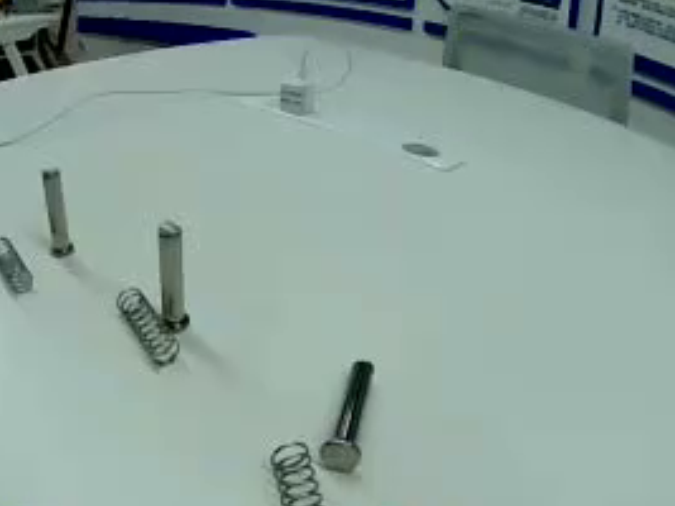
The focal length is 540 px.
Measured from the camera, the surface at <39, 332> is 9.7 inches away.
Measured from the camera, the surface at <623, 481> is 8.4 inches away.
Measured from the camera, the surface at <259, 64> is 35.5 inches away.
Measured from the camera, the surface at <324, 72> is 35.2 inches away.
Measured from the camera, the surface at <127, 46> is 142.9 inches away.
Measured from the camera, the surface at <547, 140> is 27.4 inches away.
